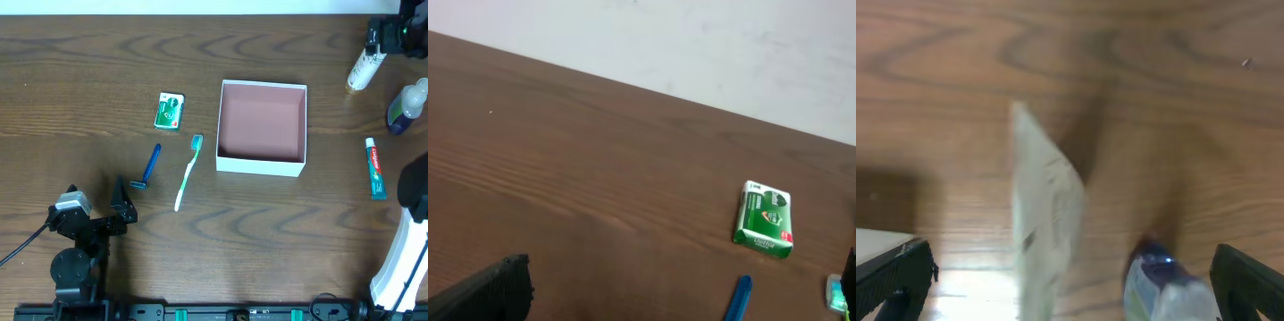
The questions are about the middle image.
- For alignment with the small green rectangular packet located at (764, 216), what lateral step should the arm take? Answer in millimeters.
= right by 88
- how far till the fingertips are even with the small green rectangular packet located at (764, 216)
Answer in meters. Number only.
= 0.210
